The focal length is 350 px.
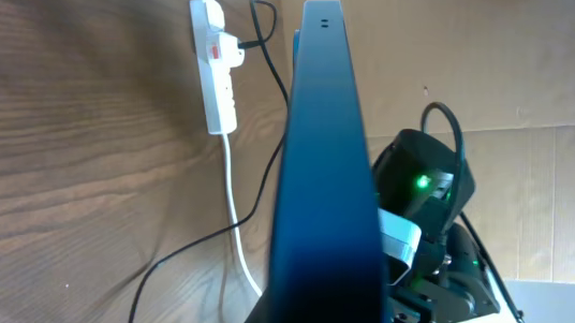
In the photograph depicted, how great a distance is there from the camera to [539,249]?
878mm

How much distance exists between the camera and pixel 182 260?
19.02 inches

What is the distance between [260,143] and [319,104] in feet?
2.24

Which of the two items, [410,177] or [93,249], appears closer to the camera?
[410,177]

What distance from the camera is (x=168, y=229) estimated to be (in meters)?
0.46

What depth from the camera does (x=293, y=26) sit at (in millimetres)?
949

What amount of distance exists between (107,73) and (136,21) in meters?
0.09

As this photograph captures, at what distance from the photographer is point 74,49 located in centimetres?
33.6

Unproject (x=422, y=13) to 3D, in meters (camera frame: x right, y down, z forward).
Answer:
(0.340, -0.373, 0.845)

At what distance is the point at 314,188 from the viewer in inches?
2.38

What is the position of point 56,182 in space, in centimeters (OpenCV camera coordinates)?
(-19.9, 1.8, 31.4)

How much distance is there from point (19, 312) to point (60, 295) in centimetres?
3.3

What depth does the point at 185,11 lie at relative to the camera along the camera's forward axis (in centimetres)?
50.9

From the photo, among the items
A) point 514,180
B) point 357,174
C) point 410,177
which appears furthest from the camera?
point 514,180

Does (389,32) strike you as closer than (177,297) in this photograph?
No

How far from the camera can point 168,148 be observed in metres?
0.46

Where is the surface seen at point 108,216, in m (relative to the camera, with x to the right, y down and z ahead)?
(-0.180, 0.055, 0.367)

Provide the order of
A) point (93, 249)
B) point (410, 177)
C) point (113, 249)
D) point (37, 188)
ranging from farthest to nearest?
point (113, 249) > point (93, 249) > point (37, 188) > point (410, 177)

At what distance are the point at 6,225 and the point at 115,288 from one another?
12.9 cm

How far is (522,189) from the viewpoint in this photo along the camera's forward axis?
85.9 cm

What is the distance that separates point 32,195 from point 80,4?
0.608 feet

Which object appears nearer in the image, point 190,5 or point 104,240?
point 104,240

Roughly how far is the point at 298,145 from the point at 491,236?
1.03 metres
